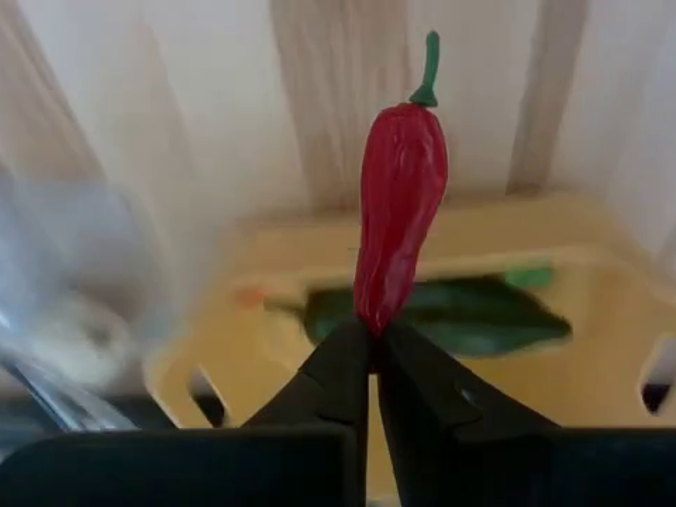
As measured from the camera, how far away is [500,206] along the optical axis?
195 millimetres

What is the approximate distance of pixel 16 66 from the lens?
17.0 centimetres

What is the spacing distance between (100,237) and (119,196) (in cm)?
3.0

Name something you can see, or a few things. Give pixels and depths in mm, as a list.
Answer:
- red chilli (399, 211): 95 mm
- yellow bin (664, 317): 172 mm

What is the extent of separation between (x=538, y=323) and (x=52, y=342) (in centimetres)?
23.9

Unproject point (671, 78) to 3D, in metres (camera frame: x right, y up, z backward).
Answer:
(0.121, 0.064, -0.167)

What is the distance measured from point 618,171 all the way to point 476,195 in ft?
0.192

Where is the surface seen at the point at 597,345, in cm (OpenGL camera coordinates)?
(13.1, -4.7, -23.1)

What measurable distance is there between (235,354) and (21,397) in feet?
0.689

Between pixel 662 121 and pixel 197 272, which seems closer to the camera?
pixel 662 121

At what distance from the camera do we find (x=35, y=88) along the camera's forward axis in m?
0.175

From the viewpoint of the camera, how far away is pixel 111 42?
0.164 meters

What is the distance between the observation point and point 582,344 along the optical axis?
0.795 ft

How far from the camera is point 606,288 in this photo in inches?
8.38

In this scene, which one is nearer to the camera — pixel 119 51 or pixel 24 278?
pixel 119 51

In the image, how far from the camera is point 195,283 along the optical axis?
0.246 m

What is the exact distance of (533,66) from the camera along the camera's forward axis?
166 millimetres

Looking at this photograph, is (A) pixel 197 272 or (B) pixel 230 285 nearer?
(B) pixel 230 285
